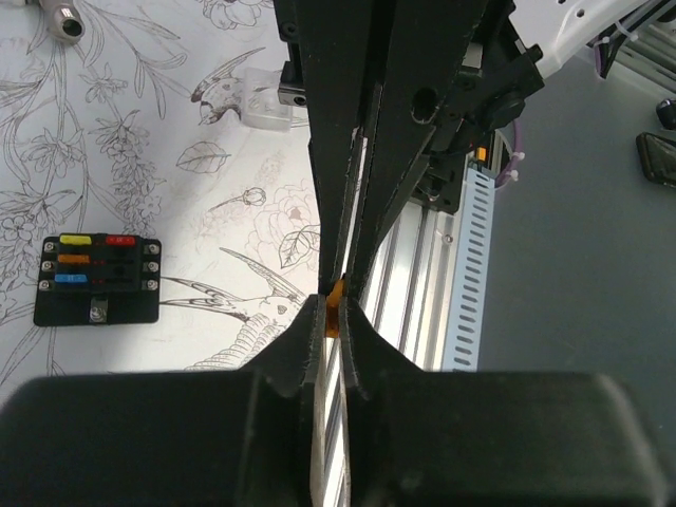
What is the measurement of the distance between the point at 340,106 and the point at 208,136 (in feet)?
1.02

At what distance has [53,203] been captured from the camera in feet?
1.09

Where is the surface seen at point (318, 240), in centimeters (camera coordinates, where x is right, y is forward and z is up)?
(-1.9, 40.0, 1.4)

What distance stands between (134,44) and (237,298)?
0.27 meters

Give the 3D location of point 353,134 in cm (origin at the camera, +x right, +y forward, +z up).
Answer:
(0.4, 12.6, 3.7)

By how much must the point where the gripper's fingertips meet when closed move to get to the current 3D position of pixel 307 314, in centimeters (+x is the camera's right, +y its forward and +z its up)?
(-0.3, -2.7, 0.0)

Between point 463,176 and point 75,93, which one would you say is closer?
point 75,93

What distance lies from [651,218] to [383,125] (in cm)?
59.5

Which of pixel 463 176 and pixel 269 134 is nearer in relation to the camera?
pixel 269 134

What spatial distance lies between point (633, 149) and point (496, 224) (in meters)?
0.29

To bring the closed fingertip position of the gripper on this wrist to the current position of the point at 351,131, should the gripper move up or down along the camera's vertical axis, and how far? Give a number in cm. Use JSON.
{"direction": "up", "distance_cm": 5.5}

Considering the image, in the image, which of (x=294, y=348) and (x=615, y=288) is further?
(x=615, y=288)

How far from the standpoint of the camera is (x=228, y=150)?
0.40 metres

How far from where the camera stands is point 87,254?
0.31 meters

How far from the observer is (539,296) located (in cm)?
45.9

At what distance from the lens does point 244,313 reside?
0.36 metres

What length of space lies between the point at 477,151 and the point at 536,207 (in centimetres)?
9.8

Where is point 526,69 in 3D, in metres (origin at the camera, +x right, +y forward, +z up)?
(0.159, 0.347, 0.157)

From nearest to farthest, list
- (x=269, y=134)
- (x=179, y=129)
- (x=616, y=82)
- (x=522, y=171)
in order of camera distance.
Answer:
(x=179, y=129) → (x=269, y=134) → (x=522, y=171) → (x=616, y=82)

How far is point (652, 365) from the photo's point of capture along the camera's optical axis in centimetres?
48.0

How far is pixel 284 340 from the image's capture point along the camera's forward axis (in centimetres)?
10.0

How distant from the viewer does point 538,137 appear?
534mm

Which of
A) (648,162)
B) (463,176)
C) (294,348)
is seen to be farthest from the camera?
(648,162)

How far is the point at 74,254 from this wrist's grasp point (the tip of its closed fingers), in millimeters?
247

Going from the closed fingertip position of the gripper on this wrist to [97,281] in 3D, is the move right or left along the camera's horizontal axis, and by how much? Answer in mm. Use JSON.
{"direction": "left", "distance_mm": 174}

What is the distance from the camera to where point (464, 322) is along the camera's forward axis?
16.50 inches

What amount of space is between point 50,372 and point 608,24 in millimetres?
514
